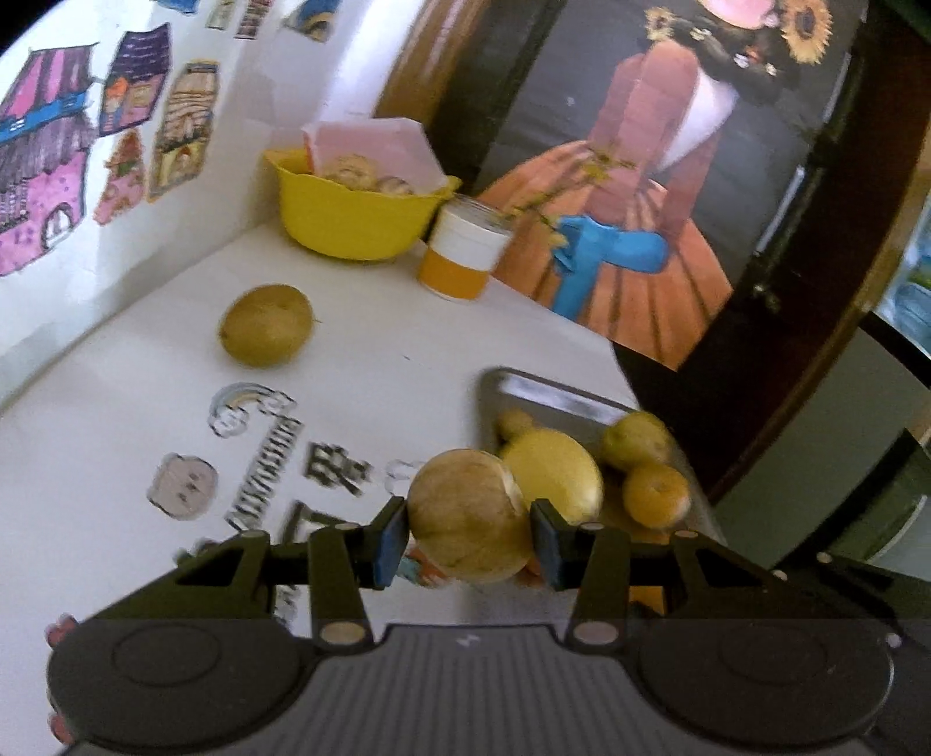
### From the camera's view, the orange-and-white cup is on which side of the yellow-green fruit located at (636, 439): right or left?
Left

### If the image is turned a quarter turn clockwise, does the orange-and-white cup end up lower or higher than the yellow-green fruit located at (636, 439)?
Higher

